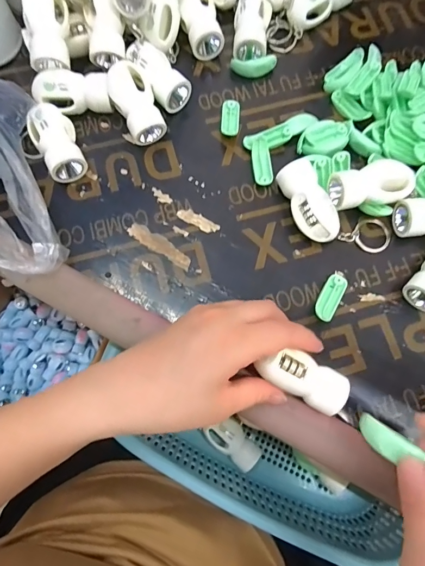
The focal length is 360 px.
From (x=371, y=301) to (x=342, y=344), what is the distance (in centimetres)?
4.3

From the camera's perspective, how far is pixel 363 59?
32.7 cm

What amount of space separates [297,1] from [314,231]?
22.3 centimetres

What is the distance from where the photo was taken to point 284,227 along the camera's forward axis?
0.996 feet

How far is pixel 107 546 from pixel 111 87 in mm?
373

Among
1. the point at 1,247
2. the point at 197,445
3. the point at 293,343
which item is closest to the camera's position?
the point at 293,343

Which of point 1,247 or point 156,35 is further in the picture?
point 156,35

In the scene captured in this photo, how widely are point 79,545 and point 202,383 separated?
7.78 inches

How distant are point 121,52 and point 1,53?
4.44 inches

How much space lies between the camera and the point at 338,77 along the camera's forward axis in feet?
1.084

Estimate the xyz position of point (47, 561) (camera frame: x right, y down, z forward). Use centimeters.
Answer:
(-11.9, 20.1, 25.9)

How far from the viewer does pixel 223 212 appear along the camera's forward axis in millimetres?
306

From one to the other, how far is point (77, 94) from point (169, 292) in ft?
0.605

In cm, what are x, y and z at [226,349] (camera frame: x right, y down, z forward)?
(0.8, 3.9, 20.9)

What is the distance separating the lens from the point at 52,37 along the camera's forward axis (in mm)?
290

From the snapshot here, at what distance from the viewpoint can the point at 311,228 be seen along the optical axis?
28.4cm

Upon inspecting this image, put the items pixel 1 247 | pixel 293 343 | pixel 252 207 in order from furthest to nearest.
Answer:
1. pixel 252 207
2. pixel 1 247
3. pixel 293 343

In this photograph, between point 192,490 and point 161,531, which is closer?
point 161,531

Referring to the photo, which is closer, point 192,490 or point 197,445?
point 192,490

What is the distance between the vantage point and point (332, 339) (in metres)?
0.281

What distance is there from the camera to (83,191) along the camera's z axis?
30.8 cm

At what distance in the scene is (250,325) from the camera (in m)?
0.217

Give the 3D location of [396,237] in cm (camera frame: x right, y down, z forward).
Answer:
(15.4, -3.8, 30.1)
